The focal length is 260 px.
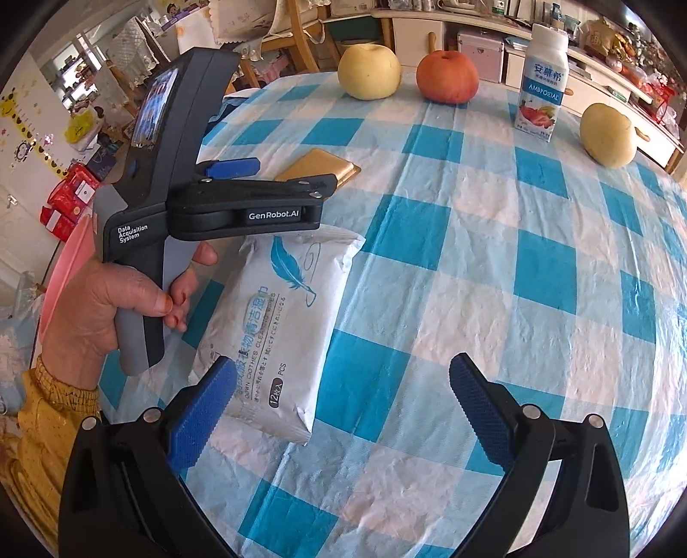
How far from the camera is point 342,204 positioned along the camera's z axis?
8.14 inches

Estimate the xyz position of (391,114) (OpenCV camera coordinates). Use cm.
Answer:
(5.3, -19.3, 25.4)

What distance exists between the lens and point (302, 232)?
179 millimetres

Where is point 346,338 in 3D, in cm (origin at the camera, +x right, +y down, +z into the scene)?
(0.1, 3.3, 16.1)

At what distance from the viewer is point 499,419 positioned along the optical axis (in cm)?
6.6

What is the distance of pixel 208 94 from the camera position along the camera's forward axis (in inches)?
3.57

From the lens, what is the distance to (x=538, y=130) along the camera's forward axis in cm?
19.7

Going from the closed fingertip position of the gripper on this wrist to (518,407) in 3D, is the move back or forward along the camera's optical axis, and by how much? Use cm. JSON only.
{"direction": "back", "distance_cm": 6.1}

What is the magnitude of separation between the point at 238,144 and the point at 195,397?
1.047 ft

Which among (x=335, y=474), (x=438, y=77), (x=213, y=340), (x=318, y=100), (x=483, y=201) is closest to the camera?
(x=335, y=474)

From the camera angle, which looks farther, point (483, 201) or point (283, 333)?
point (483, 201)

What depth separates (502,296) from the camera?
151 mm

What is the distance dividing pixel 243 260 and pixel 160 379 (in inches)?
5.14

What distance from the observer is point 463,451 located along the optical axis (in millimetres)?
118

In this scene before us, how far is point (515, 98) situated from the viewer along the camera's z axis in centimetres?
24.3

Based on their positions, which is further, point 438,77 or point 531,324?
point 438,77

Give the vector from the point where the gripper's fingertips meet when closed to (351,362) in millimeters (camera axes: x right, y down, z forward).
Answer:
(3, 11, 25)

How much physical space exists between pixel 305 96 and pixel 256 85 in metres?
1.313

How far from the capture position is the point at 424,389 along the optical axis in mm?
139

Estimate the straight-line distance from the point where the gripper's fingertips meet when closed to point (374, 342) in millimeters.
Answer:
32

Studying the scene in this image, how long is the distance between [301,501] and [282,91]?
0.516 metres

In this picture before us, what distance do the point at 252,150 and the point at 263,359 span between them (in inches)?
9.84

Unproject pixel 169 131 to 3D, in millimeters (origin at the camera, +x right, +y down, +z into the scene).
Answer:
(-81, -70, 86)

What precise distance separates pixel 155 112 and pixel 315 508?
23.2 centimetres

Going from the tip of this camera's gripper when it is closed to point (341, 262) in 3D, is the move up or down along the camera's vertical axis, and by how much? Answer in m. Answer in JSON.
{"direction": "up", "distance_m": 0.050}

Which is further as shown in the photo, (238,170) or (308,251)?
(238,170)

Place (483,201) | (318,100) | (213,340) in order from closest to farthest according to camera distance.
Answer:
1. (213,340)
2. (483,201)
3. (318,100)
